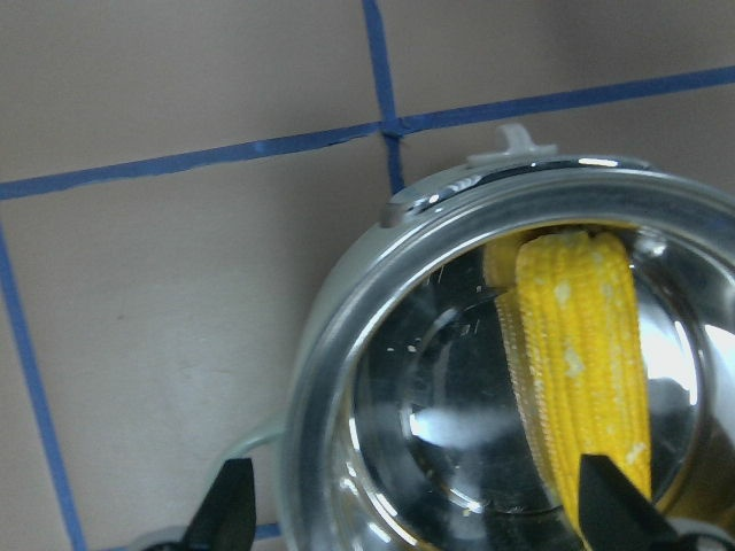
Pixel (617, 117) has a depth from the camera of 32.7 cm.
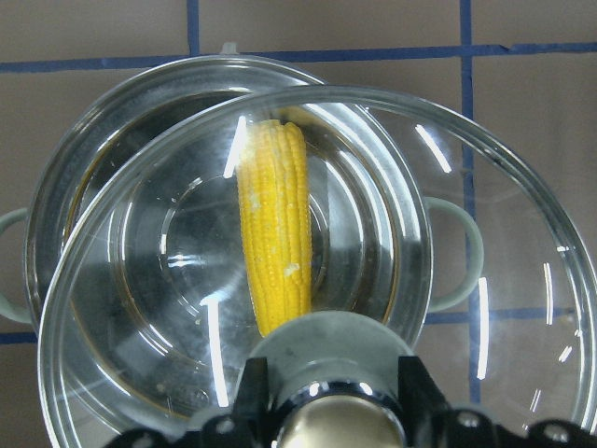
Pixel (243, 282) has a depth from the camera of 30.8 cm.
